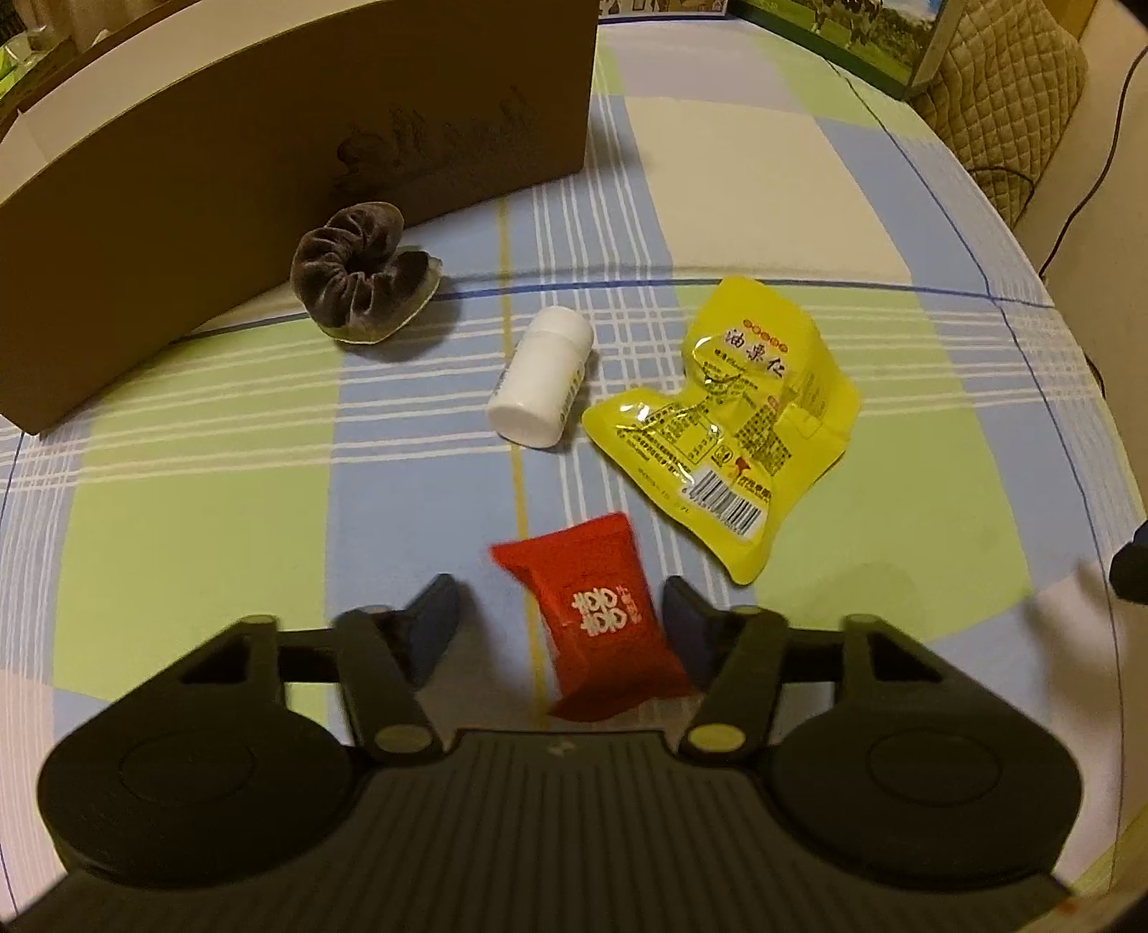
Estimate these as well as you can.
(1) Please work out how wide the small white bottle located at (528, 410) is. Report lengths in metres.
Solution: My estimate is 0.025 m.
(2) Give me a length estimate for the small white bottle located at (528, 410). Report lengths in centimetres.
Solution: I'd put the small white bottle located at (528, 410) at 5.2 cm.
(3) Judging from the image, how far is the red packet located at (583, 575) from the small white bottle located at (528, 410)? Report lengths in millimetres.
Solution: roughly 56 mm
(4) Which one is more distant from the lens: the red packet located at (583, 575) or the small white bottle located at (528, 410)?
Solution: The small white bottle is further away.
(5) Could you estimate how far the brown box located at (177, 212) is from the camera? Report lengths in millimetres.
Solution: The depth is 155 mm.
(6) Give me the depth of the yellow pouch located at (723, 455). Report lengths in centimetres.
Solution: Maybe 18.1 cm.
